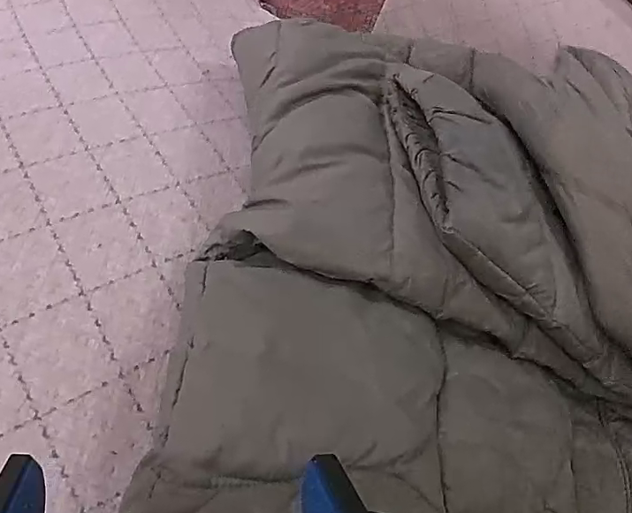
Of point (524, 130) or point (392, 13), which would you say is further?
point (392, 13)

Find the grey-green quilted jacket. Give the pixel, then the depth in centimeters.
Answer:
(426, 371), 20.1 centimeters

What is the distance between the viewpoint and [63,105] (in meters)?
0.246

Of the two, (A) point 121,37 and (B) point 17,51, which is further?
(A) point 121,37

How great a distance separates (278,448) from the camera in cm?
14.7

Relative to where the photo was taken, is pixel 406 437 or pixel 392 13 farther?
pixel 392 13

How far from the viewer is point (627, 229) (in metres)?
0.228

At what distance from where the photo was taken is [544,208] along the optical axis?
0.252 metres

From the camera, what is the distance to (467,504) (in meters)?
0.175

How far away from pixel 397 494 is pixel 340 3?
1.414ft

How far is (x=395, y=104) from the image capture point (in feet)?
0.889

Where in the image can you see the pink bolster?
(488, 0)

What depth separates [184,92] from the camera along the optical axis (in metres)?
0.301

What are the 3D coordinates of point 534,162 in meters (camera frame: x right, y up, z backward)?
(0.115, 0.050, -0.265)

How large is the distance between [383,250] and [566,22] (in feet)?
1.416

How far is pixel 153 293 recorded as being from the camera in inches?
8.09

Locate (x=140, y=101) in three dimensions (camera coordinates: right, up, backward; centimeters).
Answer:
(-9.1, 8.6, -27.6)

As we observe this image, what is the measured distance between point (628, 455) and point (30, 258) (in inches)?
12.71

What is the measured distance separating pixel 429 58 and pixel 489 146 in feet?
0.305
